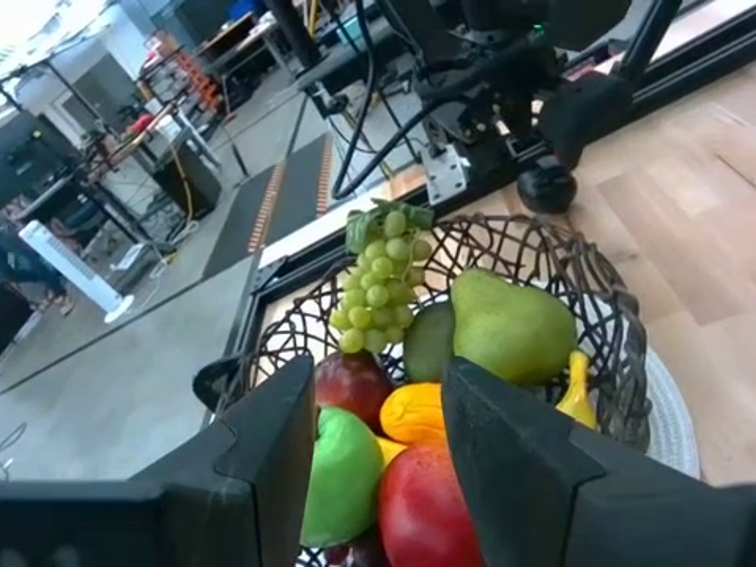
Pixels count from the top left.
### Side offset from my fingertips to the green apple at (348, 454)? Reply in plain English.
Roughly 0.2 cm to the left for the green apple at (348, 454).

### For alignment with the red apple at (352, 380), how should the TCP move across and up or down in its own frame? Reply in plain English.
To center the red apple at (352, 380) on the tool axis, the gripper moves 0.3 cm to the right and 14.4 cm down.

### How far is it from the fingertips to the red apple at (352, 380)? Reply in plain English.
It's 28.5 cm.

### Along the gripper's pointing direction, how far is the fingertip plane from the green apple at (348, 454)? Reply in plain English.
14.4 cm.

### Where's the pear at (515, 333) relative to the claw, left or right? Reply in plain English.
The answer is right.

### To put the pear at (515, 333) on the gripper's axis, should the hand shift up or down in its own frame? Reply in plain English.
For pointing at the pear at (515, 333), the required vertical shift in the gripper's own frame is down.

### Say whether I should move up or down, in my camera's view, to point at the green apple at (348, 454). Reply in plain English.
Go down.

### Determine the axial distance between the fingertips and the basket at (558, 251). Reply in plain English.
Still 25.4 cm.

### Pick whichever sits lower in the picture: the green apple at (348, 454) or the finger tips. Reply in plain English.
In the picture, the green apple at (348, 454) appears lower than the finger tips.

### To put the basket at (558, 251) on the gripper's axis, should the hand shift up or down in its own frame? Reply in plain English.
In gripper coordinates, the vertical direction toward the basket at (558, 251) is down.

